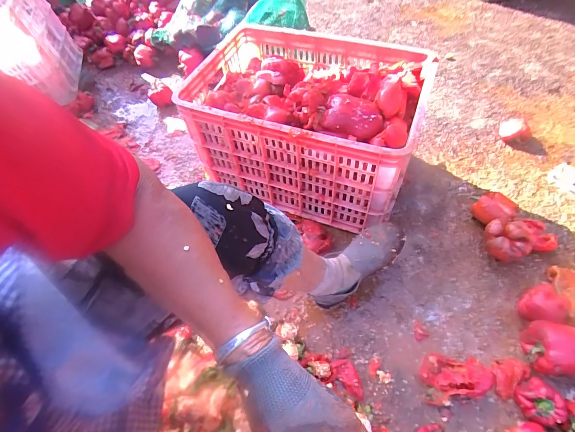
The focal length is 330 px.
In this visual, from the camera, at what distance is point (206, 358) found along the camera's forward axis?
2.205 ft

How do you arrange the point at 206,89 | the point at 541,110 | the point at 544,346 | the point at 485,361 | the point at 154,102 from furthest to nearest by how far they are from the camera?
the point at 154,102 > the point at 541,110 > the point at 206,89 > the point at 485,361 > the point at 544,346

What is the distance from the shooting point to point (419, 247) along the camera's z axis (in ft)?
2.625

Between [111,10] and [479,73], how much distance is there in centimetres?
151.9

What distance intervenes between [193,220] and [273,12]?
1.373 metres

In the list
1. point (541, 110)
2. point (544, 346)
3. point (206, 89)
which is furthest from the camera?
point (541, 110)

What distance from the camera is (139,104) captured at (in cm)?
123.4

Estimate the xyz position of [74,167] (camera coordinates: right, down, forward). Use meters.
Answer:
(-0.140, -0.032, 0.216)

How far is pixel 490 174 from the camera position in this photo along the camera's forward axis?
92.0 cm

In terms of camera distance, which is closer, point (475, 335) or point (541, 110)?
point (475, 335)

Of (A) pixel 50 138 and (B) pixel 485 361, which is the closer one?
(A) pixel 50 138

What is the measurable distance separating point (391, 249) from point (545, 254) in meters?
0.415

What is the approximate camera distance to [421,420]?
0.600m

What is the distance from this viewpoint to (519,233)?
708 mm

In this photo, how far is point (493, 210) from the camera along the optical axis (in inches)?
30.69

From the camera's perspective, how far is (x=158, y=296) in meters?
0.285

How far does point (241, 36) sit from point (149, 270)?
2.714ft

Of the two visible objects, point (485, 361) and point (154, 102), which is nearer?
point (485, 361)

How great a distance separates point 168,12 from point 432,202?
1280mm

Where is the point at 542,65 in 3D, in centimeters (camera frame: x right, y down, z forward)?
(90.2, -53.2, 116.8)

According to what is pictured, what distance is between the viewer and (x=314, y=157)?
0.685 m

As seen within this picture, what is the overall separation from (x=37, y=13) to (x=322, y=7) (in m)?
1.171

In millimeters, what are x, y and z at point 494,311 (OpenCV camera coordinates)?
(445, 206, 707)
